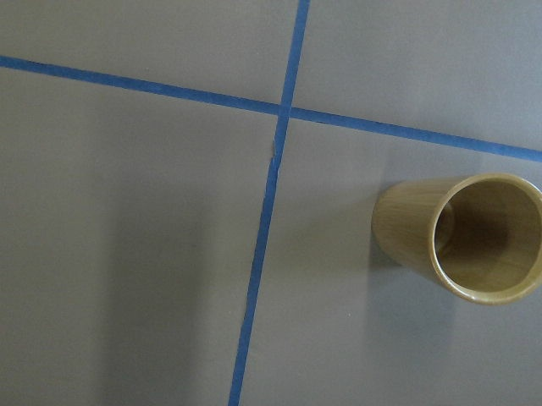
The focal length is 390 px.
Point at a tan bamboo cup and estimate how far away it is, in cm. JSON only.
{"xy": [474, 238], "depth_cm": 33.1}
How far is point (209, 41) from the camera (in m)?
0.361
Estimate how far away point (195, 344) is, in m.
0.373
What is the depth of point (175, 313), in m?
0.371
